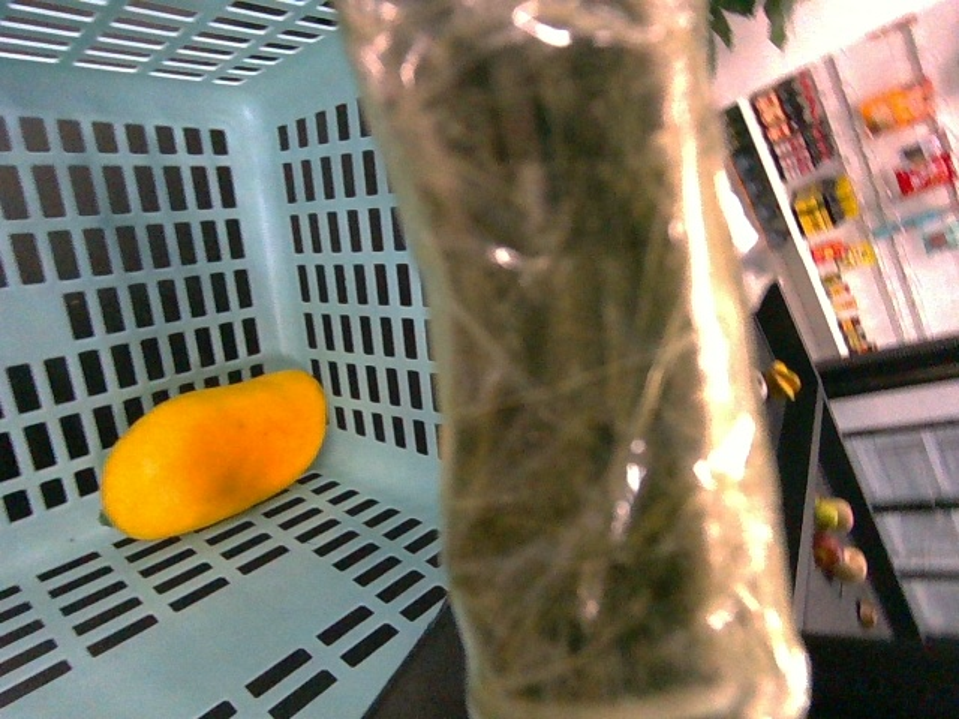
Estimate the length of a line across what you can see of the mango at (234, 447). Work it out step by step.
True span ≈ 11.2 cm
Opposite edges: (100, 490), (326, 419)
Span in the image = sqrt((326 - 100)^2 + (490 - 419)^2) = 237 px
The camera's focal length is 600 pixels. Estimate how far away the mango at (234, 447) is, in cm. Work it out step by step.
Depth = focal length * true span / span in the image = 600 * 11.2 / 237 = 28.4 cm
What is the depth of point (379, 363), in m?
0.324
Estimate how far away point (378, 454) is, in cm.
33.9
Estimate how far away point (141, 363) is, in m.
0.297
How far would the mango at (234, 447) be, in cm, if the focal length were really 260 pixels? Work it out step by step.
Depth = focal length * true span / span in the image = 260 * 11.2 / 237 = 12.3 cm
